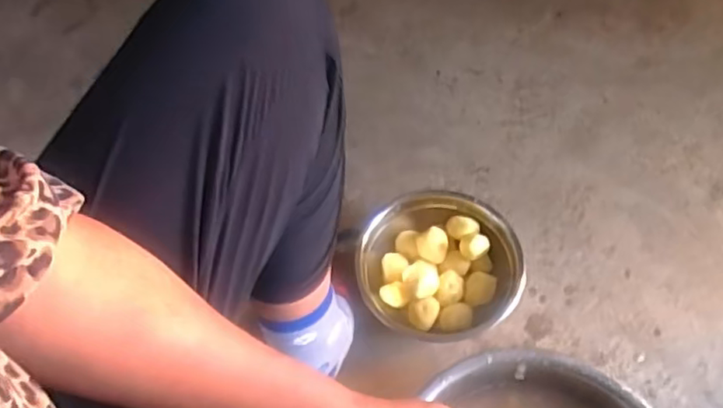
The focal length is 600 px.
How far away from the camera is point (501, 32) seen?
96.7 centimetres

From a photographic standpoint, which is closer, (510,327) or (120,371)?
(120,371)

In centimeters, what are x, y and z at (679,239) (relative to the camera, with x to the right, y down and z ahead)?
(40.6, 4.5, 77.2)

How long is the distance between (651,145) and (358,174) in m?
0.408

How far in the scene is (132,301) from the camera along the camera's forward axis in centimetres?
33.3

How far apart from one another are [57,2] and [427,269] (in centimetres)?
89.2

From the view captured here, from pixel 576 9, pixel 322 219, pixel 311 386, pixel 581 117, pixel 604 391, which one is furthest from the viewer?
pixel 576 9

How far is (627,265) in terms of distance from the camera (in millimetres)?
755

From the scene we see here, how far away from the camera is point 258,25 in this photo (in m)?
0.377

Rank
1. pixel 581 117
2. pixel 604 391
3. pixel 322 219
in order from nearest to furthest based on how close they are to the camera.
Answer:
1. pixel 322 219
2. pixel 604 391
3. pixel 581 117

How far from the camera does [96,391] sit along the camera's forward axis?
325mm

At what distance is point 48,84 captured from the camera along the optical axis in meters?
1.053

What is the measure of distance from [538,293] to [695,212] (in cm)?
24.1

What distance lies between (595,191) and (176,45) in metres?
0.615

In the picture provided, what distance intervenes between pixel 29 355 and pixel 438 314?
494 mm

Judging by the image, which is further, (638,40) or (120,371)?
(638,40)

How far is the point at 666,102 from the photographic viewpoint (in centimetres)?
87.1

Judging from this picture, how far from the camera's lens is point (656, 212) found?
31.22 inches

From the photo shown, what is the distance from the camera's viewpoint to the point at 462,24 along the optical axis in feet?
3.210

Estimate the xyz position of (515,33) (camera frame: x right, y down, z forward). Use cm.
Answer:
(24.5, -27.1, 96.5)

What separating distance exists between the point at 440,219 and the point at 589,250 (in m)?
0.196

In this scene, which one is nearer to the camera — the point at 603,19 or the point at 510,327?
the point at 510,327

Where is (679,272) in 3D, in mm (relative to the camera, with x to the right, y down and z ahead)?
(395, 85, 751)
